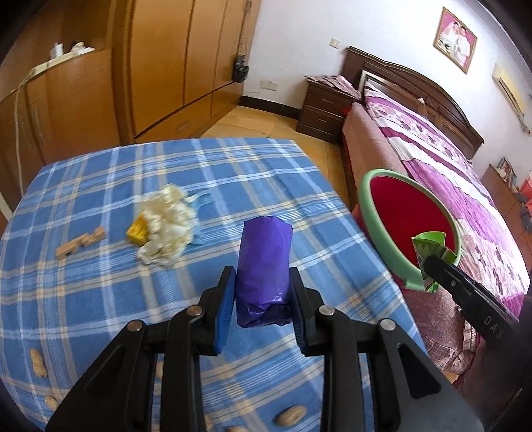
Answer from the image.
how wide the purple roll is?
2.8 cm.

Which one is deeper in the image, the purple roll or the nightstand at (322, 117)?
The nightstand.

